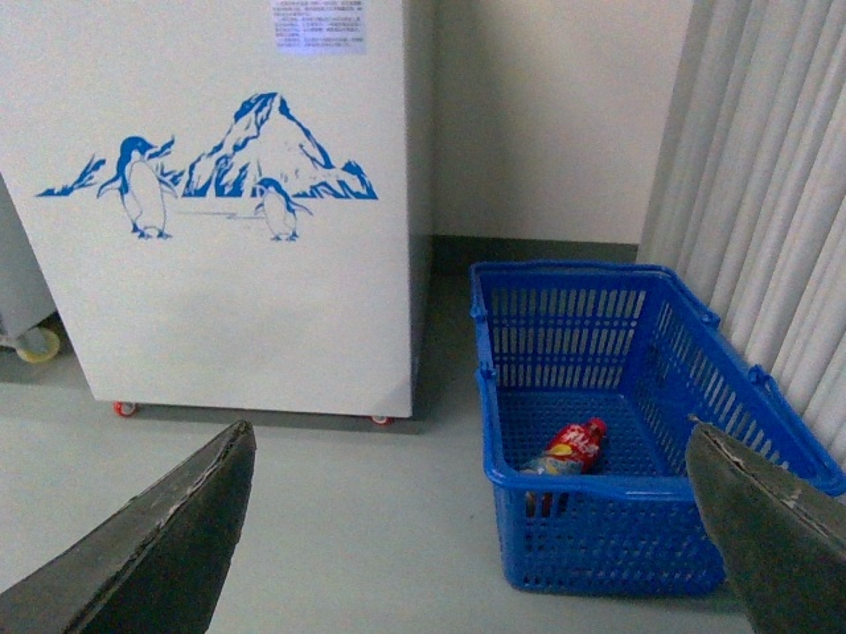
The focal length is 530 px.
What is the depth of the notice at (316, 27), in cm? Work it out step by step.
Physical size: about 9.6 cm
Edge pixels: (274, 27), (365, 27)
Size in pixels = 365 - 274 = 91 px
Depth = focal length * physical size / size in pixels = 530 * 9.6 / 91 = 55.9 cm
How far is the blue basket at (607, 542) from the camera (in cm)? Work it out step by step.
Physical size: about 32.9 cm
Edge pixels: (482, 436), (799, 416)
Size in pixels = sqrt((799 - 482)^2 + (436 - 416)^2) = 318 px
Depth = focal length * physical size / size in pixels = 530 * 32.9 / 318 = 54.8 cm
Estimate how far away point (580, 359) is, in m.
0.92
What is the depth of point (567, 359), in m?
0.92
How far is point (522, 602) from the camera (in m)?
0.63
